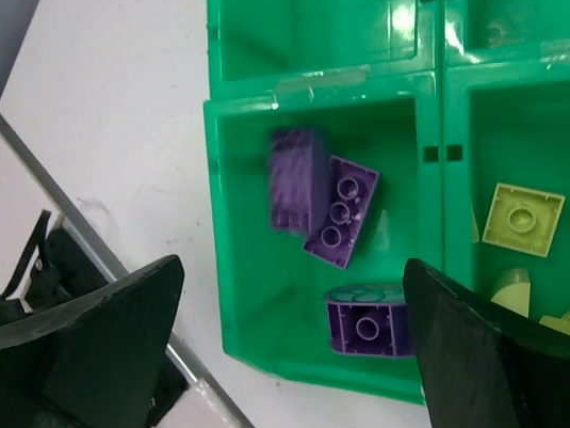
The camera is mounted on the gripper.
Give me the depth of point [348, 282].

Approx. 27.9 centimetres.

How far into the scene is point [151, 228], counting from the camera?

Approx. 36.6 centimetres.

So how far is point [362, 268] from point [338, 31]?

Approx. 15.5 centimetres.

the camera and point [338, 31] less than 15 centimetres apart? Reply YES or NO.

NO.

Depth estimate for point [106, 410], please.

Approx. 9.8 centimetres.

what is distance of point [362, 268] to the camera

Approx. 27.2 centimetres.

